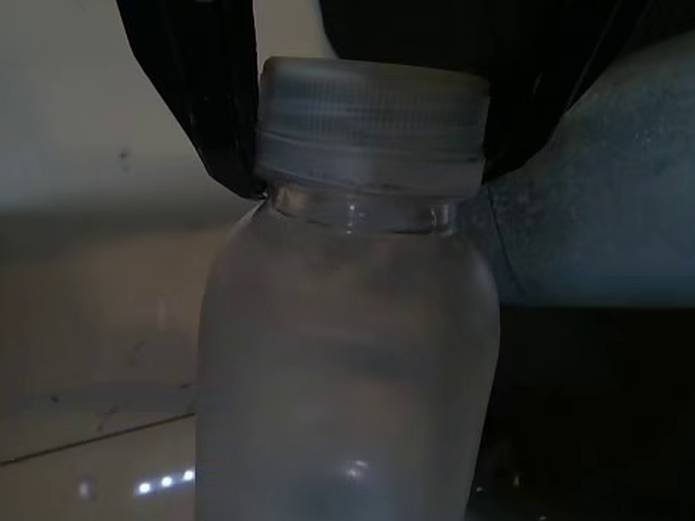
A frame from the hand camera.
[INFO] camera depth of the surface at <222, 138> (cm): 9
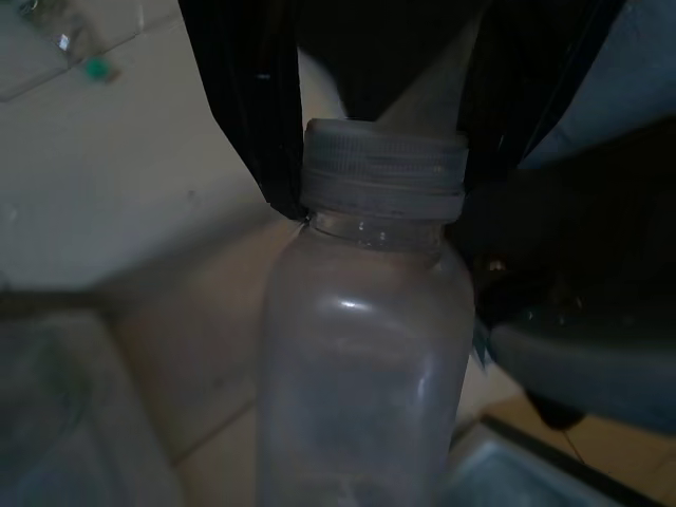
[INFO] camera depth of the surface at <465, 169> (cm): 8
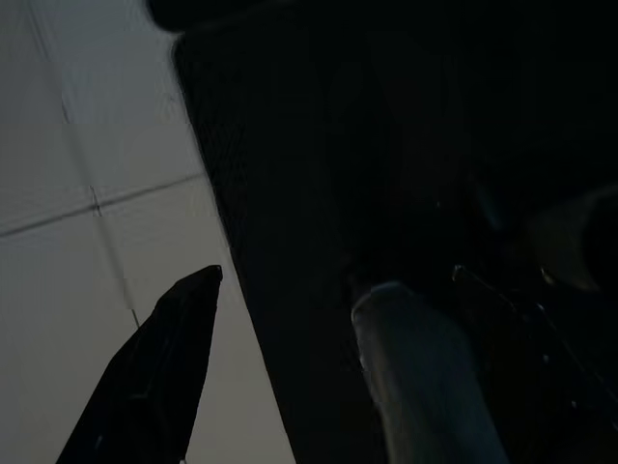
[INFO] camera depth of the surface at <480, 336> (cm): 9
